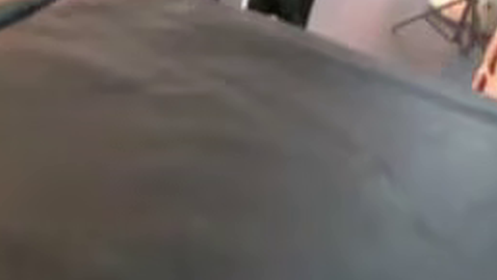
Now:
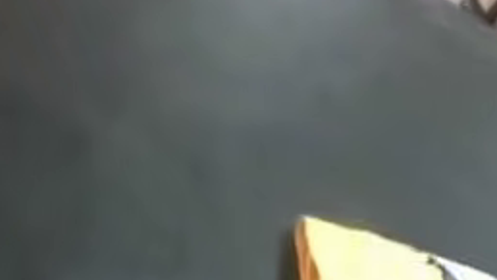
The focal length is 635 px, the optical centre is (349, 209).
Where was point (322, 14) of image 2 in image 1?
[413, 151]
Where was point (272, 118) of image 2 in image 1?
[332, 257]
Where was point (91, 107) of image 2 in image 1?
[111, 255]
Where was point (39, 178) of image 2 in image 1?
out of view
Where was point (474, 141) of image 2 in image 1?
out of view
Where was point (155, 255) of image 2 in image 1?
out of view
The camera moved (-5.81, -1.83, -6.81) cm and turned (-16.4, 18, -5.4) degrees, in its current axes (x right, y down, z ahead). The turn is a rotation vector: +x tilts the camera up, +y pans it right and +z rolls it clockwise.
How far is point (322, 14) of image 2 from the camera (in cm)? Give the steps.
In image 1: (413, 151)
Lens distortion: small
Without the rotation = (413, 151) rotated by (16.4, -18, 5.4) degrees = (222, -50)
Disparity in x = 222 - 322 = -100 px
Pixels from centre = 222 - 349 = -127 px
Depth = (focal length · move right - pixels from centre · move ahead) / disparity = (635 · (-5.81) - (-127) · (-6.81)) / (-100) = (-3689.35 - 864.87) / (-100) = -4554.22 / (-100) = 45.5 cm
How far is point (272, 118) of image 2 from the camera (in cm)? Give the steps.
In image 1: (332, 257)
Lens distortion: small
Without the rotation = (332, 257) rotated by (16.4, -18, 5.4) degrees = (124, 57)
Disparity in x = 124 - 272 = -148 px
Pixels from centre = 124 - 349 = -225 px
Depth = (focal length · move right - pixels from centre · move ahead) / disparity = (635 · (-5.81) - (-225) · (-6.81)) / (-148) = (-3689.35 - 1532.25) / (-148) = -5221.6 / (-148) = 35.3 cm
